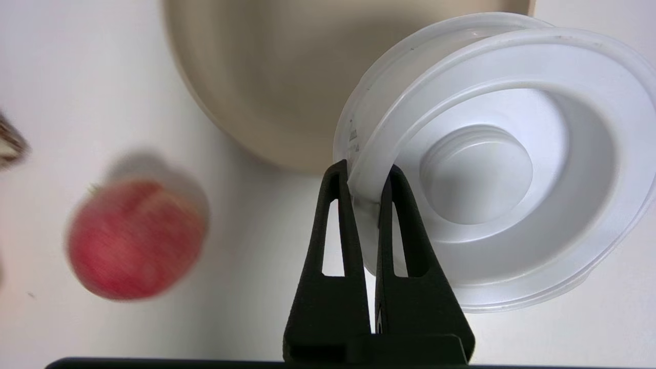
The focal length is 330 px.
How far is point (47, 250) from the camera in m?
0.244

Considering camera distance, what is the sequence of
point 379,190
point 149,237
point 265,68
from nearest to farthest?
1. point 379,190
2. point 149,237
3. point 265,68

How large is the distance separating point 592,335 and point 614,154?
19.0 cm

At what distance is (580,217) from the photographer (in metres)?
0.142

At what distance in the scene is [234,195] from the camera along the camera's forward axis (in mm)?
240

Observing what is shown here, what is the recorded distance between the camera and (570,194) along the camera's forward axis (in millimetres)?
145

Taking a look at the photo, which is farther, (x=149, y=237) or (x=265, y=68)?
(x=265, y=68)

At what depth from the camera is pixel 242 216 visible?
241mm

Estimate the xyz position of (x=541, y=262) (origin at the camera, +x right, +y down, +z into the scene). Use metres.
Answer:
(0.094, 0.033, 0.148)

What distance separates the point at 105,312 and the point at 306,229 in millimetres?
164

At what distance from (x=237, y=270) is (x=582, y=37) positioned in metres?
0.230

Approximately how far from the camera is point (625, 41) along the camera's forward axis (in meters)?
0.230

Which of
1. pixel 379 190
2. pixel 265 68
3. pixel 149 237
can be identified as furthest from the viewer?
pixel 265 68

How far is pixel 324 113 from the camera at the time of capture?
232 millimetres

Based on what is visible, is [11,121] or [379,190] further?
[11,121]

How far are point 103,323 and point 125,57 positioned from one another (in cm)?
19.6

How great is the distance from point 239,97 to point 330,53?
70mm

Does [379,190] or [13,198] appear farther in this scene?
[13,198]

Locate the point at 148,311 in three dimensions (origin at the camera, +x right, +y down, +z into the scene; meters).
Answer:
(-0.136, 0.092, 0.248)

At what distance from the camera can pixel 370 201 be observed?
12.6 centimetres

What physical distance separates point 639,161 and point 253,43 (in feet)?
0.712

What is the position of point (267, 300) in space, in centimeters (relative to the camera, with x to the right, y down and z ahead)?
(-4.6, 8.2, 24.6)

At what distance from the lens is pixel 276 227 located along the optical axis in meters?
0.241
